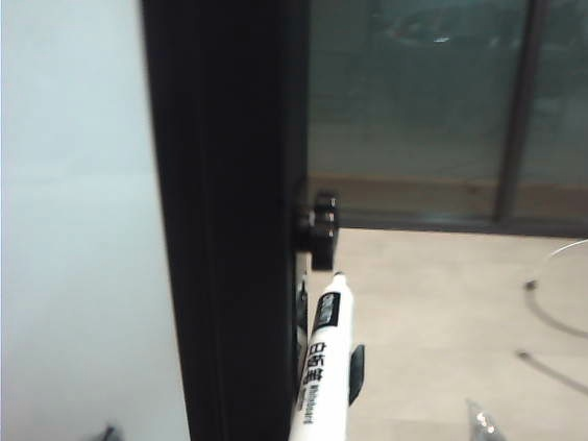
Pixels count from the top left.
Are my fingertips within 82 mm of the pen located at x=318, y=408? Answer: Yes.
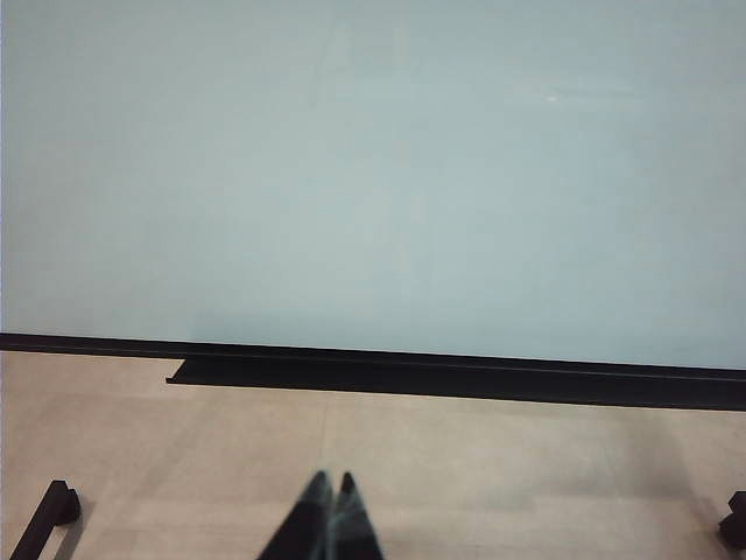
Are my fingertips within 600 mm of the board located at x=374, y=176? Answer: Yes.
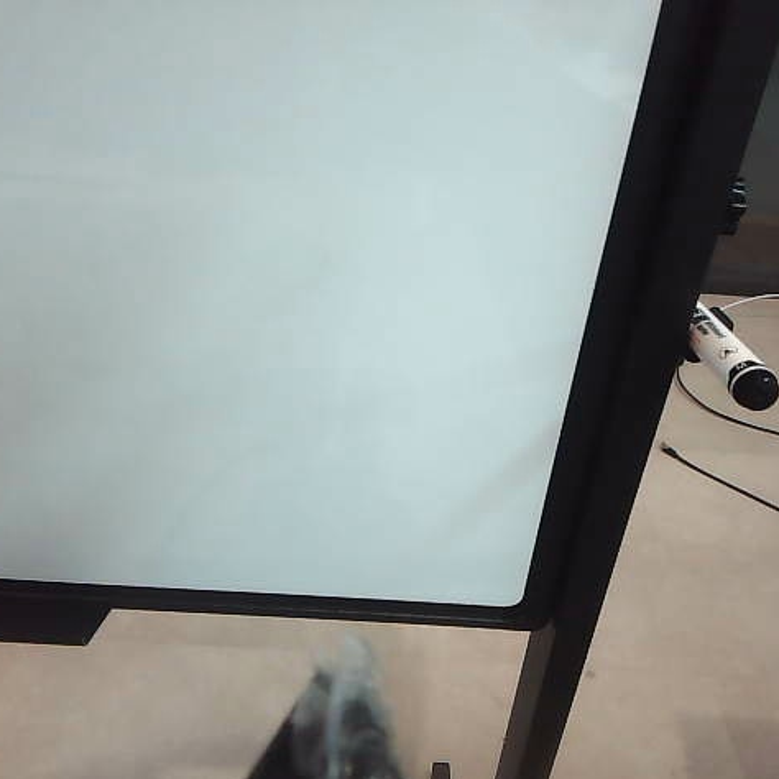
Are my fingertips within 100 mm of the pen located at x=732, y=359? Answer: No.
